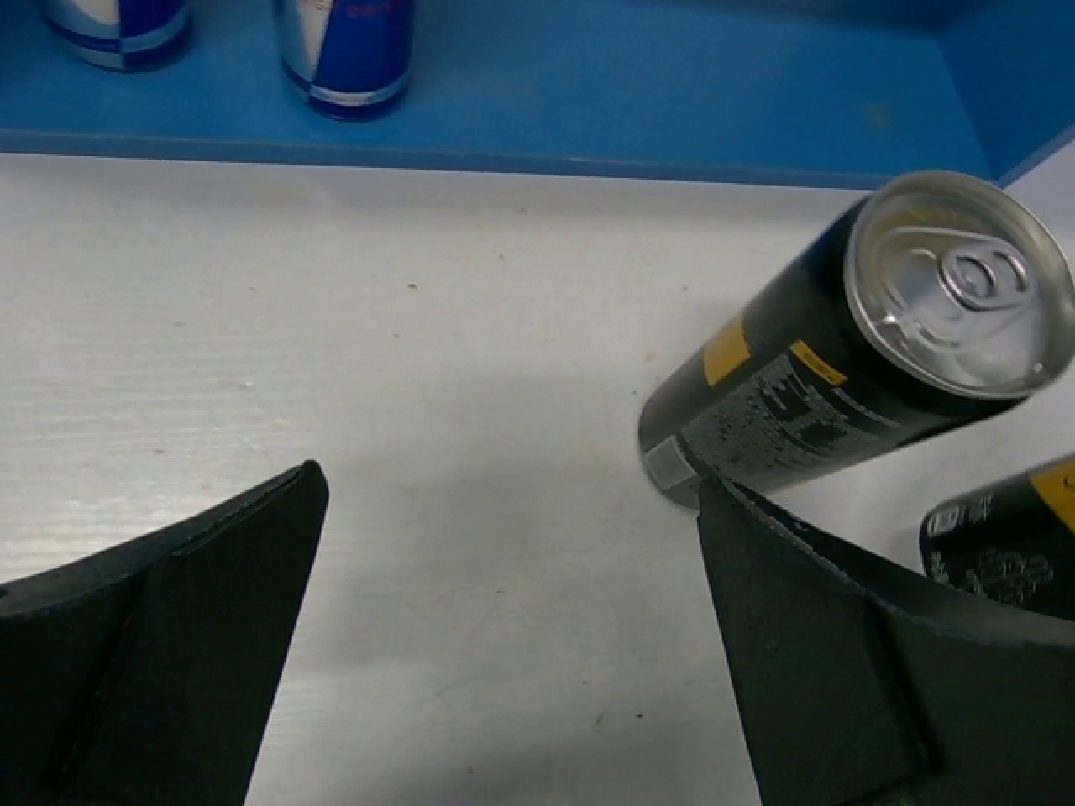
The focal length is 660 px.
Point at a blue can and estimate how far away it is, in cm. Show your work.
Position in the image: (345, 49)
Edges: (283, 59), (409, 59)
Size in pixels = 409 - 283 = 126 px
Physical size: about 4.8 cm
Depth = focal length * physical size / size in pixels = 660 * 4.8 / 126 = 25.1 cm
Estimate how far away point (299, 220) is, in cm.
26.6
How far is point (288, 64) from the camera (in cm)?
25.5
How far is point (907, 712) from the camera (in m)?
0.066
